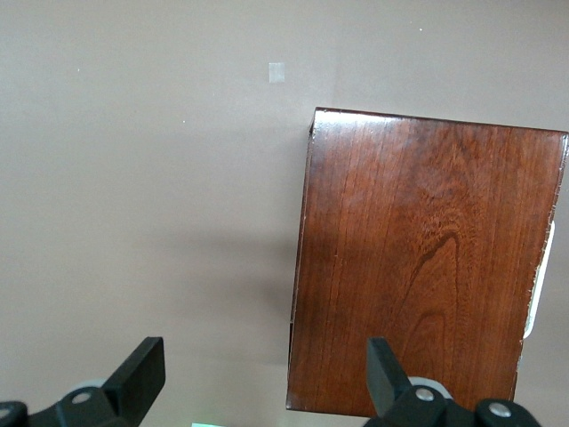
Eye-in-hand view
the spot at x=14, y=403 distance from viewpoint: 4.0 inches
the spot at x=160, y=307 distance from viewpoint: 24.0 inches
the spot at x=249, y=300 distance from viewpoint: 23.7 inches
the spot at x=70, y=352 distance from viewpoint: 24.7 inches
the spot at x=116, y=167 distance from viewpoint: 22.4 inches
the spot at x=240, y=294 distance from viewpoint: 23.7 inches
